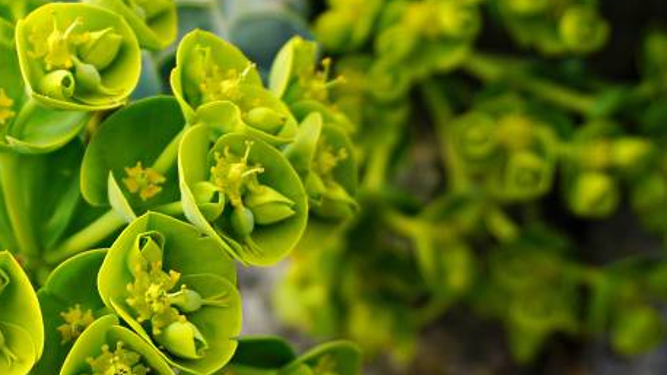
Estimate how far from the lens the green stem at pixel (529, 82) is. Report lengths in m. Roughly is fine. 0.22 metres
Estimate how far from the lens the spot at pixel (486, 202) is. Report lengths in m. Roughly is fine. 0.22 metres
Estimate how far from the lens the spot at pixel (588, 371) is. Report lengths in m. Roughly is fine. 0.26 metres
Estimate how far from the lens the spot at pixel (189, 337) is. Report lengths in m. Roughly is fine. 0.15 metres
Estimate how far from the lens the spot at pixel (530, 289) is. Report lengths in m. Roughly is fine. 0.23 metres
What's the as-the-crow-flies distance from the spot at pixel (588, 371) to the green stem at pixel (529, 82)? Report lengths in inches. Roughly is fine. 2 inches
